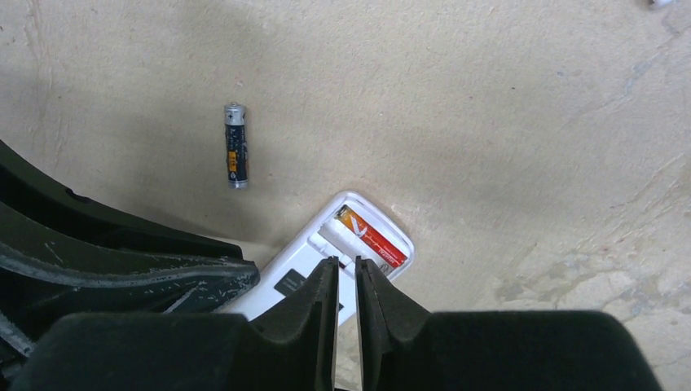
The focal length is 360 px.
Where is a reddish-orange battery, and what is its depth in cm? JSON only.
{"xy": [349, 217], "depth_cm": 18.2}
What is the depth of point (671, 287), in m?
0.20
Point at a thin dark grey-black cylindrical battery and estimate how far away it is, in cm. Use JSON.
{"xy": [236, 138], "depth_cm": 17.2}
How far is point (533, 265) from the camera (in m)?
0.20
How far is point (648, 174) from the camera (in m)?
0.18
